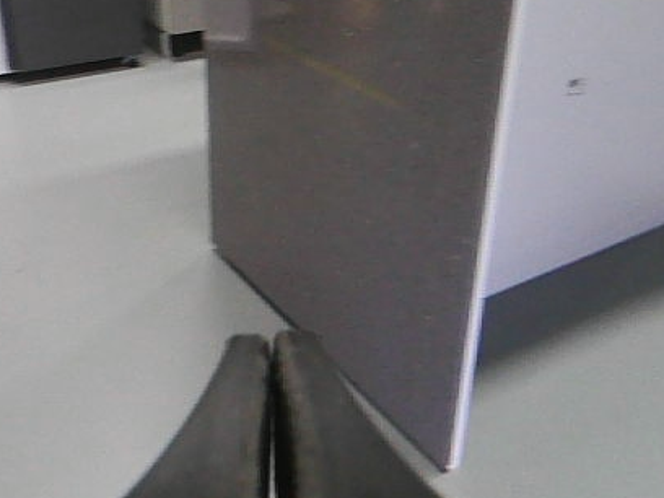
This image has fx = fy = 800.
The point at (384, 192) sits 1.26 m from the camera.
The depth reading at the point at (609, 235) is 1.94 m.
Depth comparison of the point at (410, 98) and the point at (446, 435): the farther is the point at (446, 435).
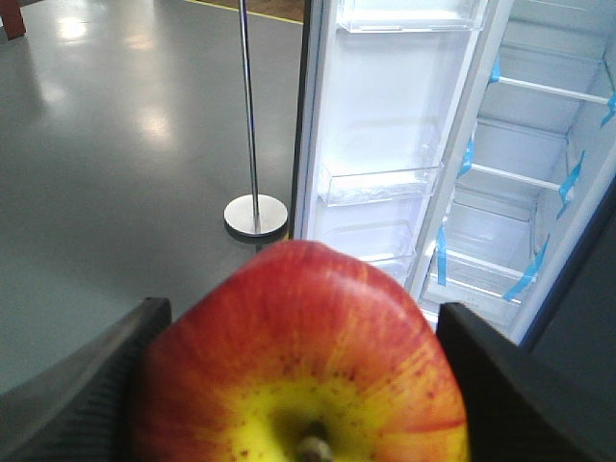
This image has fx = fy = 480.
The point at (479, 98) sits 1.10 m from the camera.
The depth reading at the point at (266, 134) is 2.71 m.
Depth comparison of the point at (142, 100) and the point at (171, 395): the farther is the point at (142, 100).
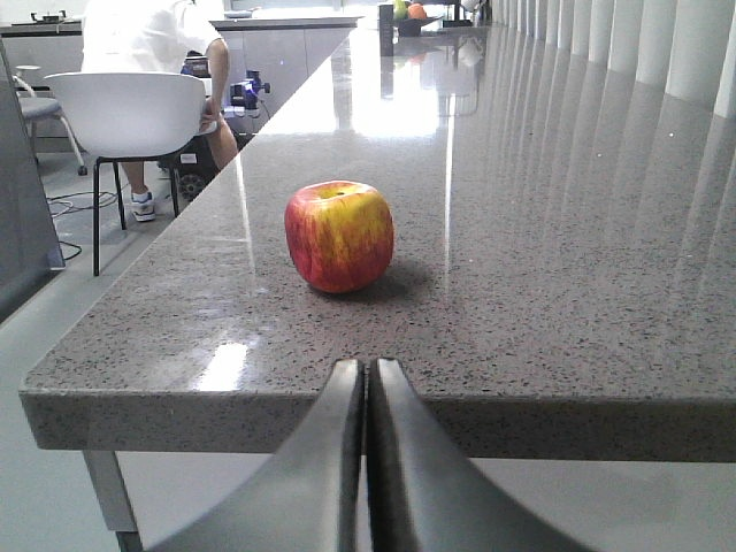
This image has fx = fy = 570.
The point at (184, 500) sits 0.31 m from the camera.
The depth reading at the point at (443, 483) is 0.07 m.
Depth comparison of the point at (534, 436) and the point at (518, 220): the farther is the point at (518, 220).
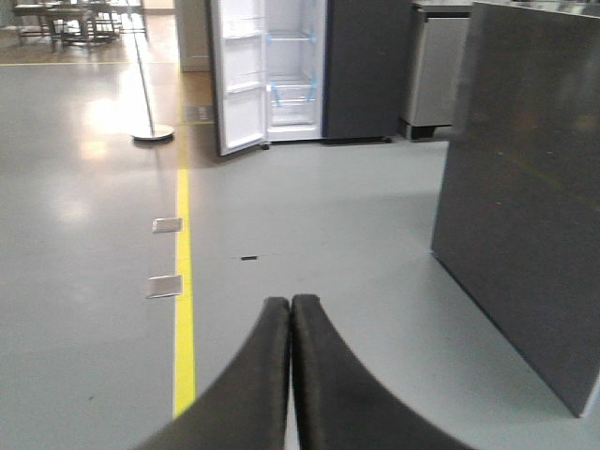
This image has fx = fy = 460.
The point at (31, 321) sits 1.45 m from the camera.
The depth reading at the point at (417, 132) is 3.04 m.
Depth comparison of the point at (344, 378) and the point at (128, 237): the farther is the point at (128, 237).
